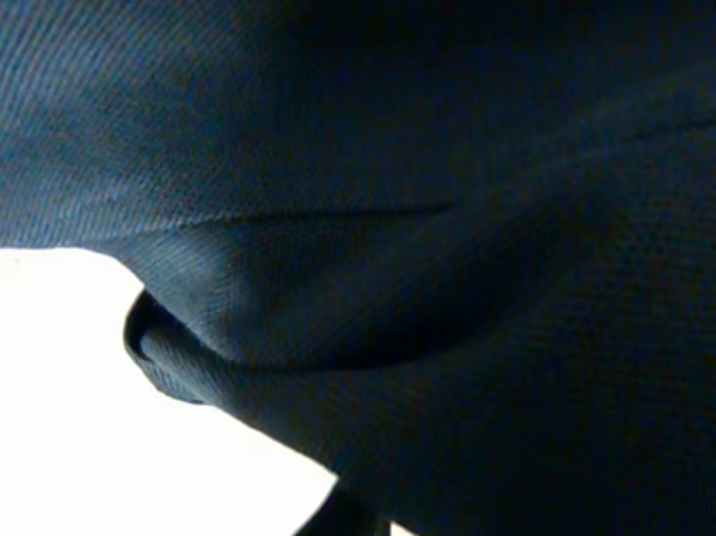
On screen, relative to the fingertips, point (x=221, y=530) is lower.
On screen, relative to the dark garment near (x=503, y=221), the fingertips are lower.
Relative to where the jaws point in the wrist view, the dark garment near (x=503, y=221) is 1.8 inches up.
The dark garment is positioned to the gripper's right.
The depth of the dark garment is 2.9 inches.
